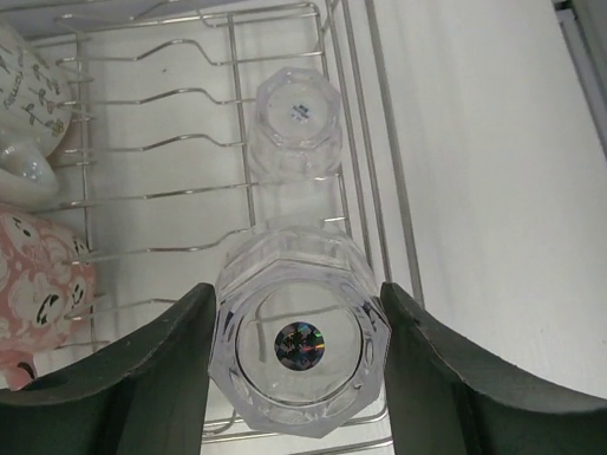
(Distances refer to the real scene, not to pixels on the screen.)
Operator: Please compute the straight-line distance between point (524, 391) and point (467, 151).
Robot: roughly 29.9 cm
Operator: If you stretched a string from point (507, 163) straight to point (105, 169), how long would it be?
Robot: roughly 29.4 cm
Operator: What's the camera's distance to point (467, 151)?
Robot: roughly 34.1 cm
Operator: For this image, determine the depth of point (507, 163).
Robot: roughly 34.0 cm
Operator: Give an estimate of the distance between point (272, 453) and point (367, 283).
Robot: roughly 21.5 cm
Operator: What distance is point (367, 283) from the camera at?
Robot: roughly 13.9 cm
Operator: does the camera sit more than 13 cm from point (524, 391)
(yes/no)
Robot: no
